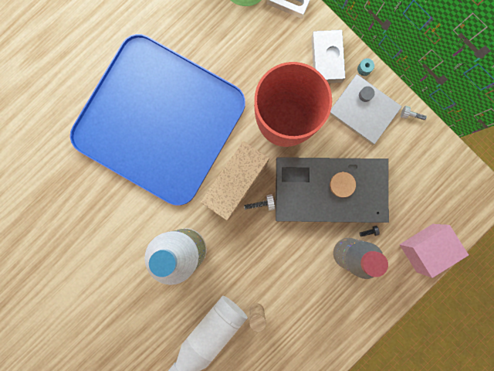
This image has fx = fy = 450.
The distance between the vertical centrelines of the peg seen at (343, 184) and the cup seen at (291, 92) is 128mm.
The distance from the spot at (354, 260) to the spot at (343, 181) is 135mm.
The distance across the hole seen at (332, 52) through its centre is 22mm.
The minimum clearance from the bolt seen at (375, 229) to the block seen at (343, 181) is 5mm.
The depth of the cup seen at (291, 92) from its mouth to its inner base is 146mm.
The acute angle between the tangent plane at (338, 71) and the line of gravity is 90°.
